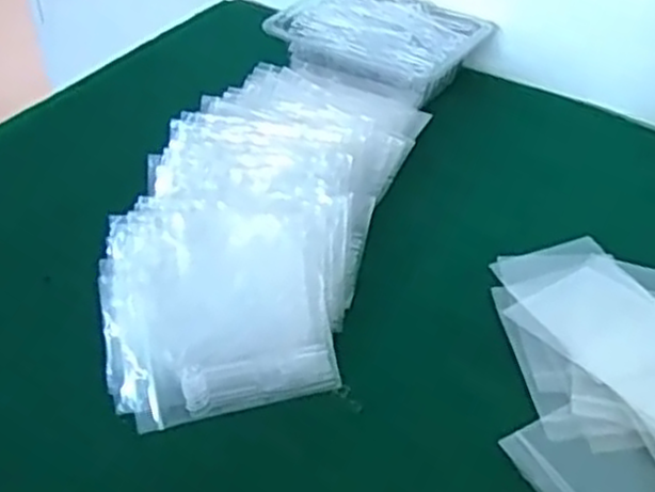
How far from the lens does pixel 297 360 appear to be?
488 mm

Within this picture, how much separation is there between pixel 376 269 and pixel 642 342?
0.410 metres

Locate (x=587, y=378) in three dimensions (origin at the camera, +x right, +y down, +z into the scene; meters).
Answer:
(0.151, 0.077, 0.484)

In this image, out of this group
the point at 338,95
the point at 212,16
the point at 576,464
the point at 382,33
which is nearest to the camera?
the point at 576,464

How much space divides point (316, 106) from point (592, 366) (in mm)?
265

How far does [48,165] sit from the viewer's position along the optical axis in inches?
27.51

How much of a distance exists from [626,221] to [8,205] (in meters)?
0.642

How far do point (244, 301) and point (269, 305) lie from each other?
1.5 centimetres

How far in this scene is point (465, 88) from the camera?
0.881 meters

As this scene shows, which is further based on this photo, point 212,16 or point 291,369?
point 212,16

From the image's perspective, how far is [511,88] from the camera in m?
0.891

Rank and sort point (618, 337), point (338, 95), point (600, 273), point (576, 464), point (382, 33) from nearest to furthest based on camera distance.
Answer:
1. point (576, 464)
2. point (618, 337)
3. point (600, 273)
4. point (338, 95)
5. point (382, 33)

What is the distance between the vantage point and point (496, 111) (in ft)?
2.929

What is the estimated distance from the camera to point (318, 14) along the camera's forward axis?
73.3cm

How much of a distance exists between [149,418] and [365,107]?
283mm

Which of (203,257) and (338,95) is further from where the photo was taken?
(338,95)

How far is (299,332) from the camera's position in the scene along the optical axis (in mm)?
488

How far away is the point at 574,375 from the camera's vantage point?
489 millimetres

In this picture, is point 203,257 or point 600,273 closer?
point 203,257

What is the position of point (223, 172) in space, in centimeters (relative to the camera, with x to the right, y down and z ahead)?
(-6.8, -4.8, 53.1)

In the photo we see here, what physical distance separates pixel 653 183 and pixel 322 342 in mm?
560

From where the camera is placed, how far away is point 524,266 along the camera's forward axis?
1.854ft

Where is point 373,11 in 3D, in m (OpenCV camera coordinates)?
(0.042, -0.212, 0.736)
